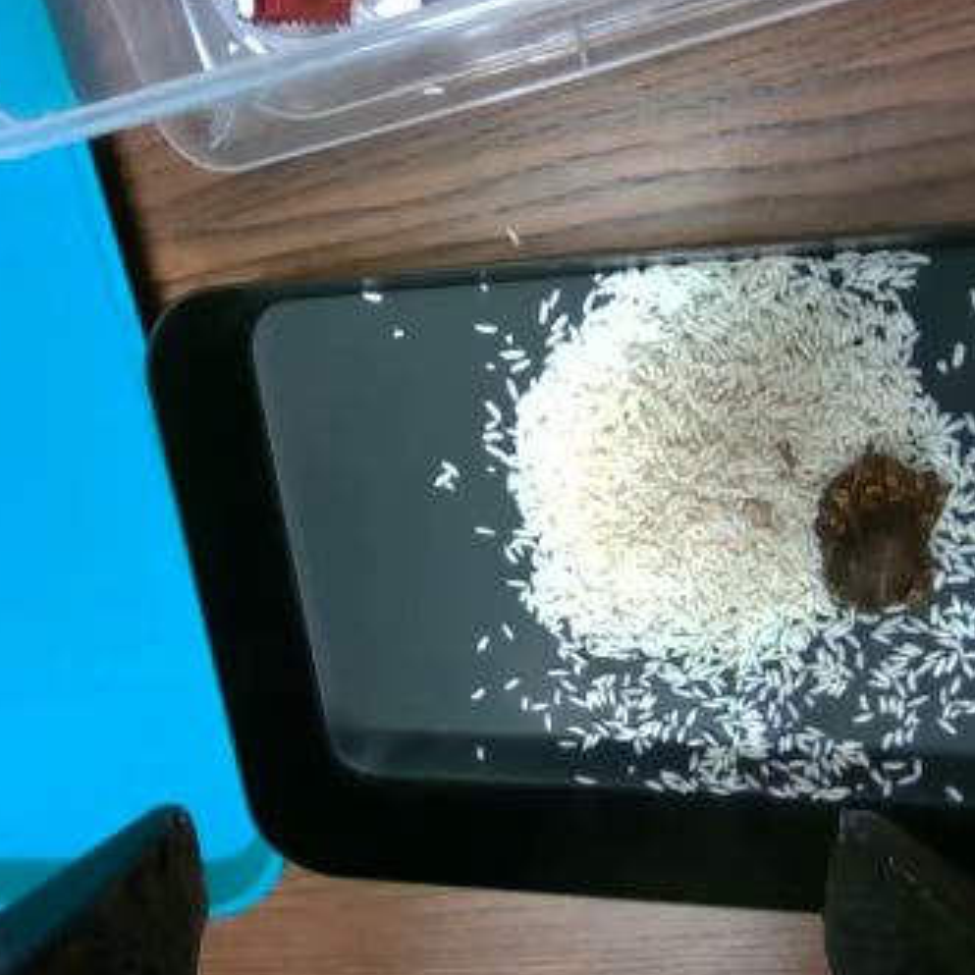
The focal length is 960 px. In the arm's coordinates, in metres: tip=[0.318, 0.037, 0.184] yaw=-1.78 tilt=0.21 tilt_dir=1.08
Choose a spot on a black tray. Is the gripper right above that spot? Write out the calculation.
Black tray: pixel (313, 407)
Where the gripper would land: (649, 400)
Error right in the picture ~ -0.100 m
Error up in the picture ~ -0.009 m
Picture right, in the arm's axes = (cos(yaw), sin(yaw)) = (cos(-1.78), sin(-1.78)) = (-0.208, -0.978)
Picture up, in the arm's axes = (-sin(yaw), cos(yaw)) = (0.978, -0.208)
Move = error right * picture right + error up * picture up = -0.100 * (-0.208, -0.978) + (-0.009) * (0.978, -0.208) = (0.012, 0.100) m
Goal = tip + move = (0.318, 0.037) + (0.012, 0.100) = (0.330, 0.137) m
Distance to move = sqrt(0.012**2 + 0.100**2) = 0.101 m
Lined up (within 0.02 m)? 0.101 >= 0.02, so no
